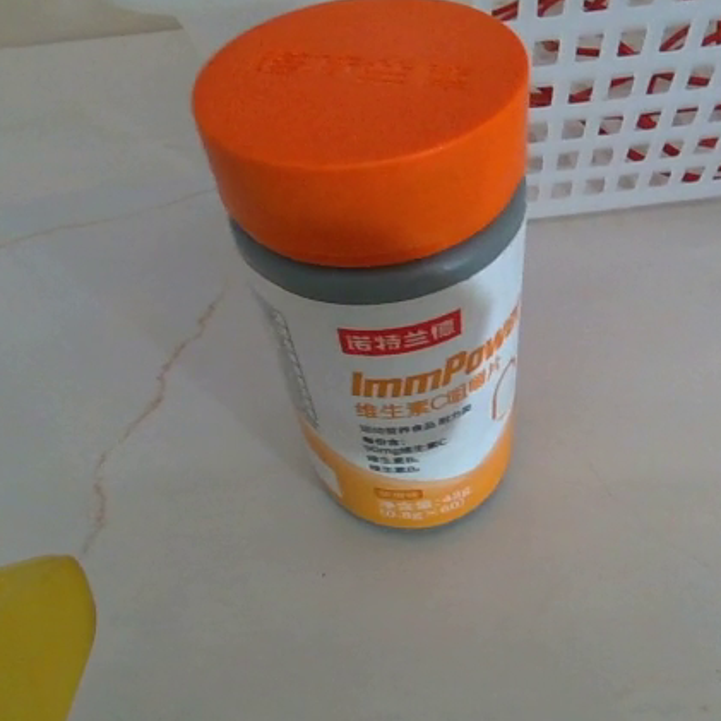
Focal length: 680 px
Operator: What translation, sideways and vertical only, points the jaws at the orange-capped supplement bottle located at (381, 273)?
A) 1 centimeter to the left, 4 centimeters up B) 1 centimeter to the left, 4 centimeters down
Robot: A)
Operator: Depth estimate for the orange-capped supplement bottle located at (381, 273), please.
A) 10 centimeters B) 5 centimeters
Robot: A)
